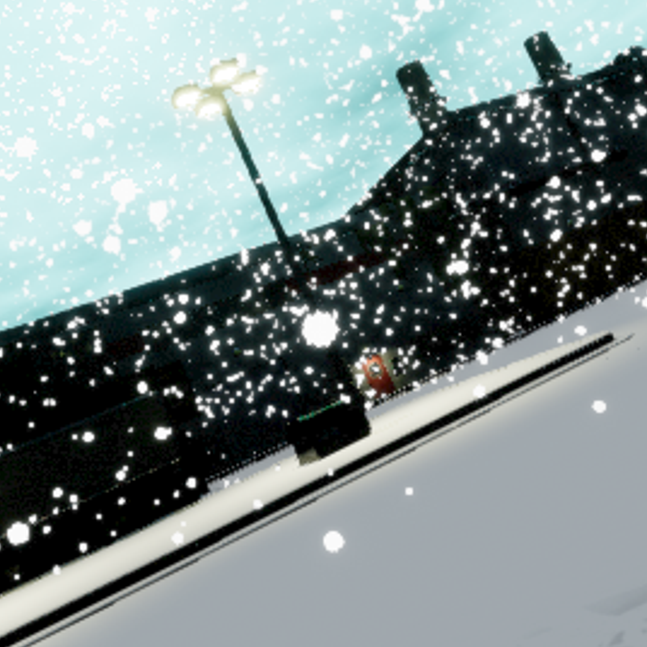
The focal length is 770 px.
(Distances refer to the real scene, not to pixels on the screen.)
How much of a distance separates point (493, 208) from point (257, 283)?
1829 cm

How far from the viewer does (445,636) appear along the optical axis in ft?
14.3

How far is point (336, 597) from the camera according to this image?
6243 millimetres

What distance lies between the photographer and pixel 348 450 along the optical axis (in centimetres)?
1690

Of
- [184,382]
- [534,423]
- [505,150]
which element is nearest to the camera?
[534,423]

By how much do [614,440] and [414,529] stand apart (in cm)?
203

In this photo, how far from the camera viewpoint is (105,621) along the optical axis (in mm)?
10397

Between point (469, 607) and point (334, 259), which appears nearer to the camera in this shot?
point (469, 607)

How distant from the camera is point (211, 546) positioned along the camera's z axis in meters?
12.6

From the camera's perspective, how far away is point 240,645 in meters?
6.10

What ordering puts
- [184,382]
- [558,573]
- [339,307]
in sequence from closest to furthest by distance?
[558,573] → [184,382] → [339,307]

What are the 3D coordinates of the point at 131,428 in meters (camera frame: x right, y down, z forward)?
(-5.78, 3.04, 23.52)

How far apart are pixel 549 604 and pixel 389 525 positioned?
13.5ft

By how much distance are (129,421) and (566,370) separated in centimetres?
1509

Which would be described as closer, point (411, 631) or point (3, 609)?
point (411, 631)

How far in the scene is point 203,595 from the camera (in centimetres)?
901

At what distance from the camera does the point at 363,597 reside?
19.4ft

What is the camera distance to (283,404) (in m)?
44.1

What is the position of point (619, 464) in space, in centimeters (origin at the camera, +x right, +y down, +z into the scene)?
(235, 109, 632)

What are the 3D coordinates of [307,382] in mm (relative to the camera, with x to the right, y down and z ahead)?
(-947, 3176, 44568)

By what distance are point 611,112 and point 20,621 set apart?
191 feet

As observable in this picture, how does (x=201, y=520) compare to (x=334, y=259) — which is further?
(x=334, y=259)

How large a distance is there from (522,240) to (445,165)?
8513 mm
